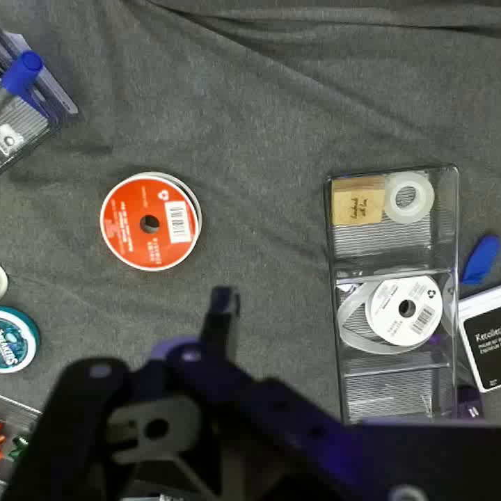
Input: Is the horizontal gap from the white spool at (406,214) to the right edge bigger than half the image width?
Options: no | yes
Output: no
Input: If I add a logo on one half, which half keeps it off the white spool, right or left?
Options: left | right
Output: left
